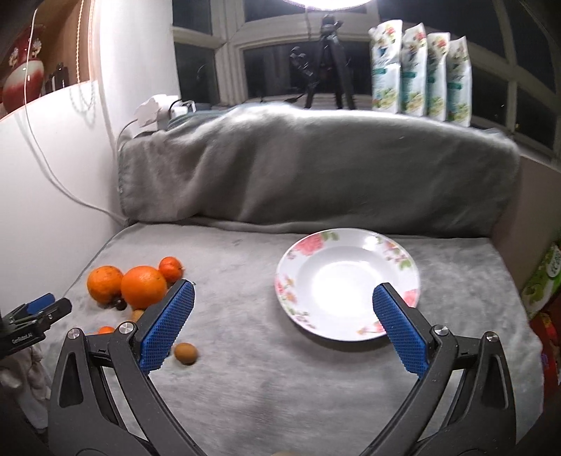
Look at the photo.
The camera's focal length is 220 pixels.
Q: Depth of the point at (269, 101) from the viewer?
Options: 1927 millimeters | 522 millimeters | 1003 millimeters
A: 1003 millimeters
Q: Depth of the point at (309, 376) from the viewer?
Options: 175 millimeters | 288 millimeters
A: 175 millimeters
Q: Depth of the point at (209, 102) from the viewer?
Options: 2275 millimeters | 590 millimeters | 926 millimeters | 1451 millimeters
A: 926 millimeters
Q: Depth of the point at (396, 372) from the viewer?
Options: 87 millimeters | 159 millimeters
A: 159 millimeters
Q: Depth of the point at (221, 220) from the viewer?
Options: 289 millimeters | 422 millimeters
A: 422 millimeters
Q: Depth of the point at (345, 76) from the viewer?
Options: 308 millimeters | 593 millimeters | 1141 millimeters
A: 308 millimeters
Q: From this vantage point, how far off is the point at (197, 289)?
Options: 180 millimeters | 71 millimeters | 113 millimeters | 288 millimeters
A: 288 millimeters
